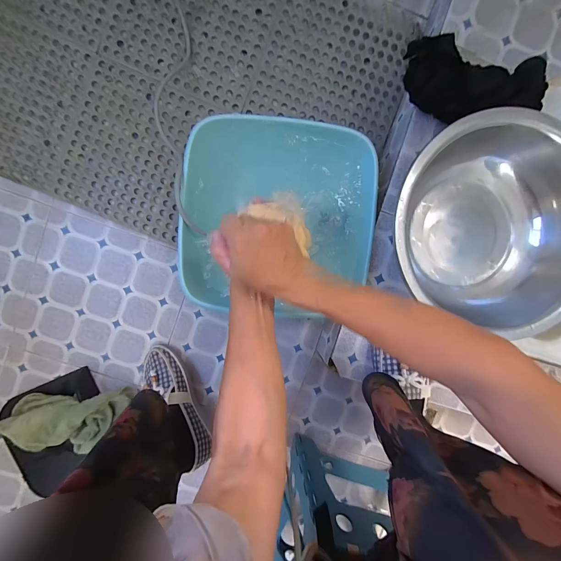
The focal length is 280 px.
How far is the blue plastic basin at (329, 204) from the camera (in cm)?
52.3
